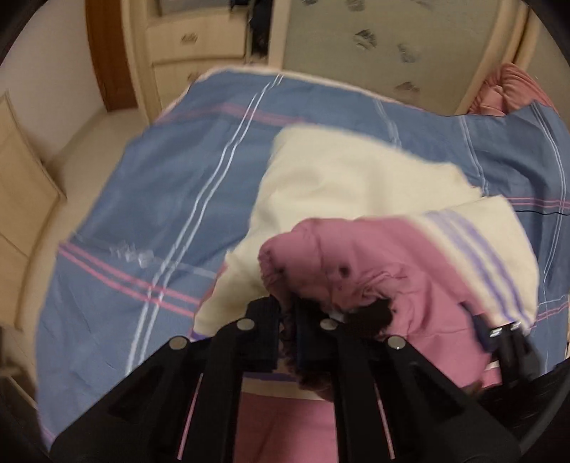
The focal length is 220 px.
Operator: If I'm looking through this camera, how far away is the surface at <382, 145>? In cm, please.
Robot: 20.0 centimeters
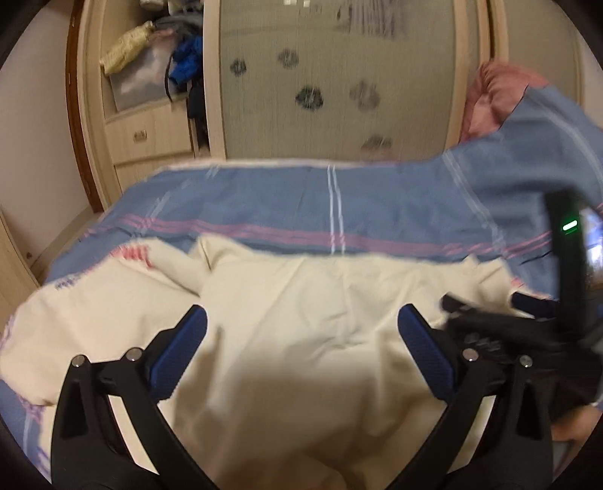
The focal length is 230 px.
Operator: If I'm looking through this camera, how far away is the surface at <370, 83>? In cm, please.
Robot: 53.8 centimeters
